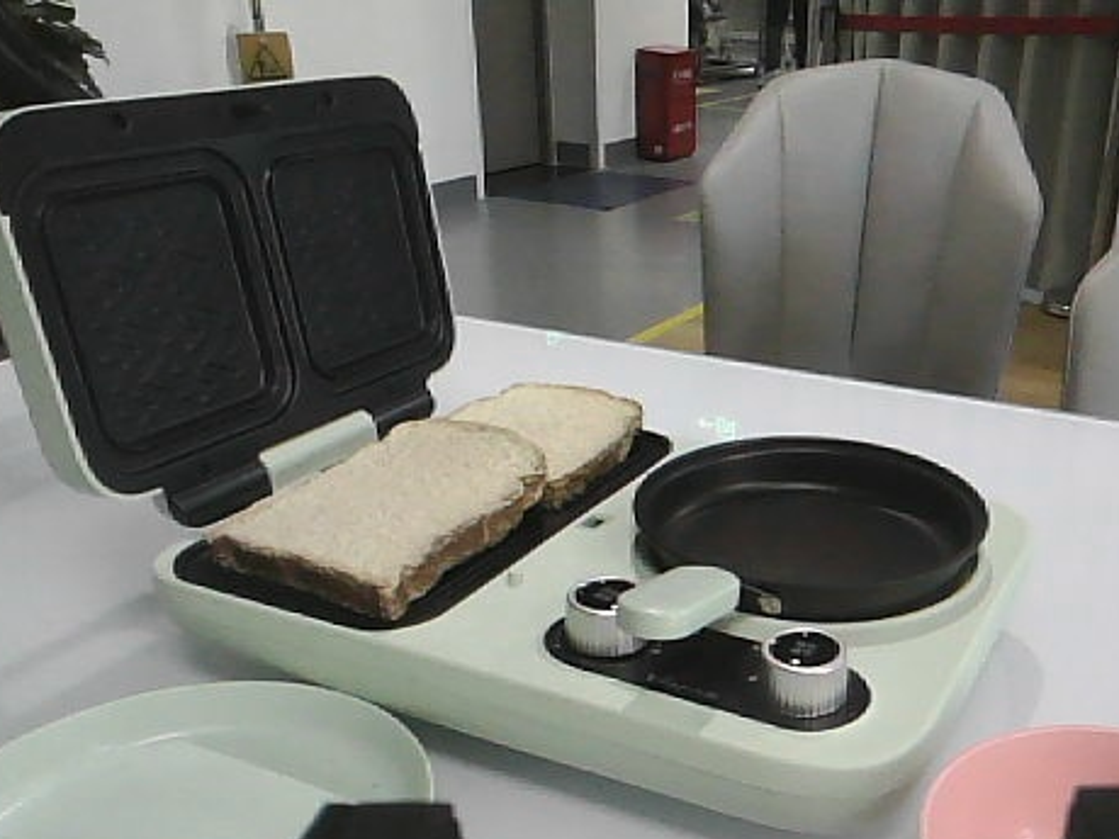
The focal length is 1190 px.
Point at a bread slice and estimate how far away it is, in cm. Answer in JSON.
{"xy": [366, 533], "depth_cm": 51.6}
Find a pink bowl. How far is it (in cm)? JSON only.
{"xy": [993, 825], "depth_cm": 41.6}
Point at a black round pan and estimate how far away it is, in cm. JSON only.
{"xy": [830, 528], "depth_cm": 58.6}
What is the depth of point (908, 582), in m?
0.493
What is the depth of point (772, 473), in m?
0.620
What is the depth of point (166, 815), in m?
0.461
